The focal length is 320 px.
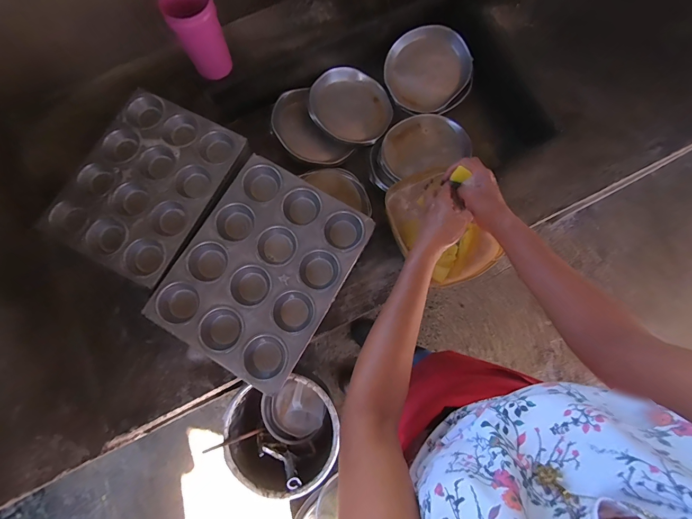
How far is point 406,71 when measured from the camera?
2.599 ft

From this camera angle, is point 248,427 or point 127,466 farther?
point 127,466

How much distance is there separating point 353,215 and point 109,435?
559 mm

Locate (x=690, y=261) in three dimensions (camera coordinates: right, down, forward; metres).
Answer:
(1.479, 0.010, 1.382)

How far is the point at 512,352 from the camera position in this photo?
1.307 metres

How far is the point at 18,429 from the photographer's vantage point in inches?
16.40

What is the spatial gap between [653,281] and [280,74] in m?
1.647

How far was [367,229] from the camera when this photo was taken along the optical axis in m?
0.567

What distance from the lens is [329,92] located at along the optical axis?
76.9 cm

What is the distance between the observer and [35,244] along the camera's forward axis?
0.570 m

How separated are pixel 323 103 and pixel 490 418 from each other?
73.2 cm

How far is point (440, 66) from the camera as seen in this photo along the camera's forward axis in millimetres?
788

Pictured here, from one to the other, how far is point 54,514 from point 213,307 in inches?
58.75

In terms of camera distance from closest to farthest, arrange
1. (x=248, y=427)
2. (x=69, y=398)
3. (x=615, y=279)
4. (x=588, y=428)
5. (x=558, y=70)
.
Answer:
(x=588, y=428), (x=69, y=398), (x=558, y=70), (x=248, y=427), (x=615, y=279)

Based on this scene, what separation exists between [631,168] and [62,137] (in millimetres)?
1192

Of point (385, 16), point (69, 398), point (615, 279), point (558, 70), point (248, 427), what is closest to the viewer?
point (69, 398)

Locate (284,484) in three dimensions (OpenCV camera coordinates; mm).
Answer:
(-186, 677, 969)

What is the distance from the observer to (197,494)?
1223mm

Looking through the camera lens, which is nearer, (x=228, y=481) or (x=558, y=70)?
(x=558, y=70)

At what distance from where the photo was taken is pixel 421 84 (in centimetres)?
79.3

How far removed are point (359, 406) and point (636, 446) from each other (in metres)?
0.200

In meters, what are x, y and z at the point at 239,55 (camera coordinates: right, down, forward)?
(-0.235, -0.447, 0.707)

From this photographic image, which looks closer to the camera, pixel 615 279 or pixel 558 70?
pixel 558 70
